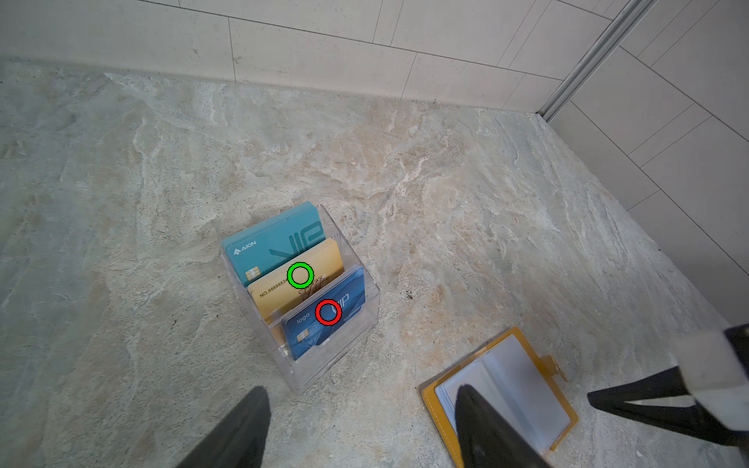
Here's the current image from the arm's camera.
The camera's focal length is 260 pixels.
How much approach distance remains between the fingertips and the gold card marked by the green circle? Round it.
The gold card marked by the green circle: 5 in.
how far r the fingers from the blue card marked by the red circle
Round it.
The blue card marked by the red circle is 6 in away.
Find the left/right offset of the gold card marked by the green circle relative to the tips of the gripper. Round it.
From here, 2 in to the left.
